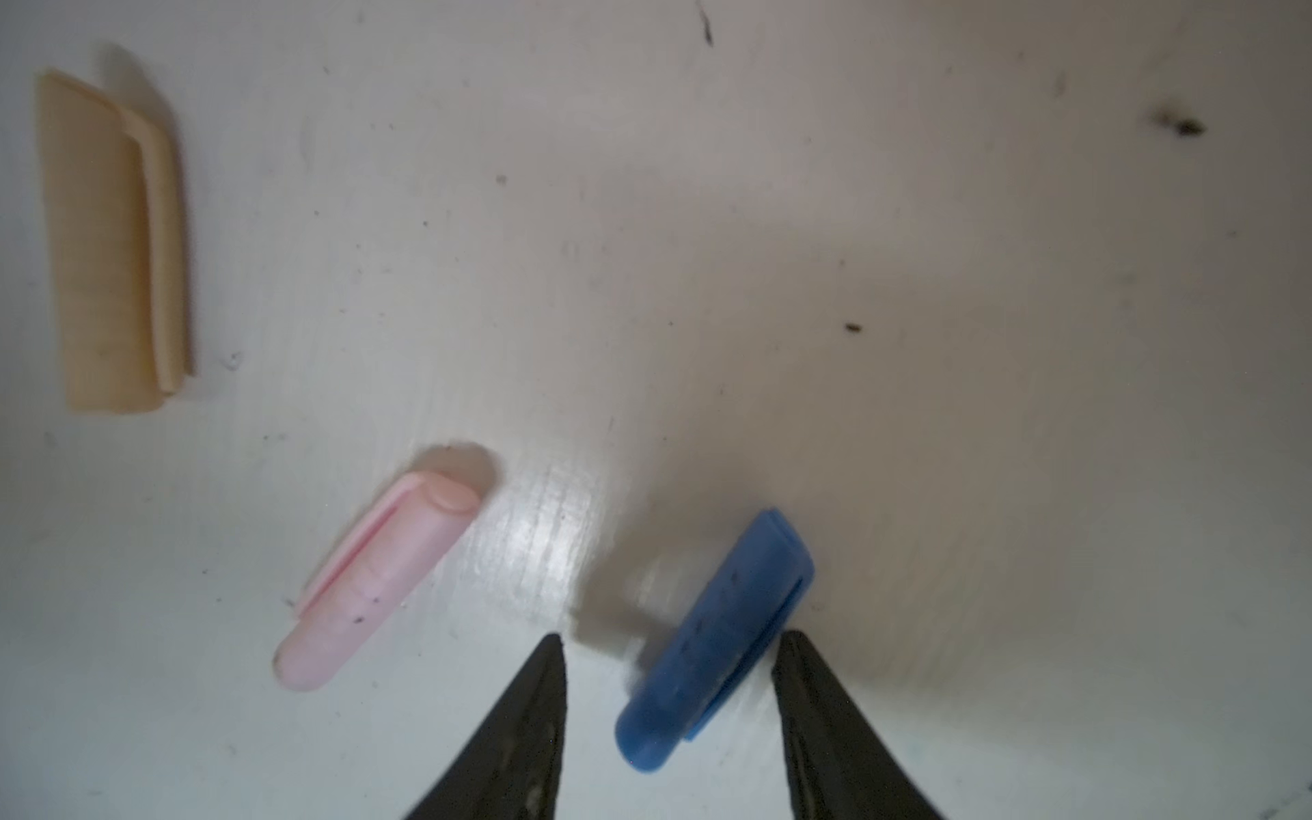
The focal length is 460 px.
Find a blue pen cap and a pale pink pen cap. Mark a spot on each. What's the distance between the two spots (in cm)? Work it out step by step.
Blue pen cap: pixel (711, 639), depth ≈ 9.2 cm
Pale pink pen cap: pixel (377, 583), depth ≈ 9.4 cm
Difference in the image plane ≈ 6.9 cm
Depth difference = 9.4 - 9.2 = 0.2 cm
Total distance = sqrt(difference in the image plane^2 + depth difference^2) = sqrt(6.9^2 + 0.2^2) = 6.9 cm
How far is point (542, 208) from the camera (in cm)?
8.6
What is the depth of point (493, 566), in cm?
10.3
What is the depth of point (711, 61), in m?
0.080
